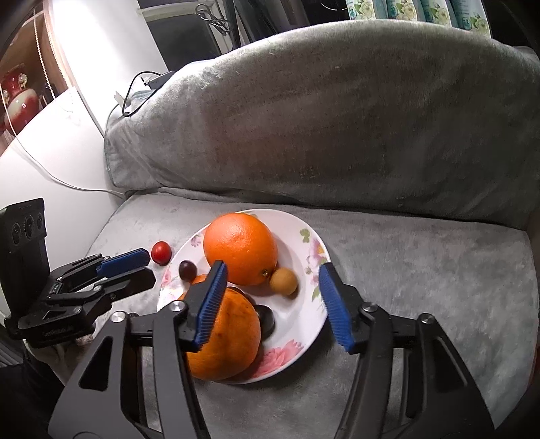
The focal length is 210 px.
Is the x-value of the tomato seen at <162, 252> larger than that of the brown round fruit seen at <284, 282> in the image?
No
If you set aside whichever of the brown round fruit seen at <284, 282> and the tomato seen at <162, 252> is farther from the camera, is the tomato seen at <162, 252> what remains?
No
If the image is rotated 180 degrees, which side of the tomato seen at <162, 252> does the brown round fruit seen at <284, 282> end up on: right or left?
Left
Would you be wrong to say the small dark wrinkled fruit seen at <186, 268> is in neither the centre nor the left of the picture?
Yes
